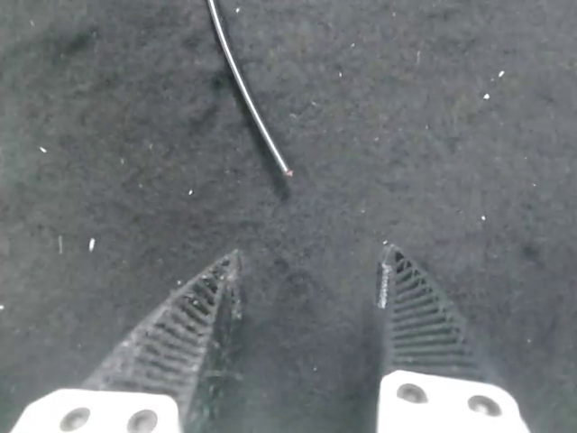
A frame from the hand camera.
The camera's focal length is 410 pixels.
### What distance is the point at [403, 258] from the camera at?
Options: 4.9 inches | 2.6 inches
4.9 inches

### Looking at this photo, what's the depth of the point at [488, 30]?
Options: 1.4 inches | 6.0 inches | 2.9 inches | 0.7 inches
6.0 inches

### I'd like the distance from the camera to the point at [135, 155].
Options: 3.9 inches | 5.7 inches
5.7 inches

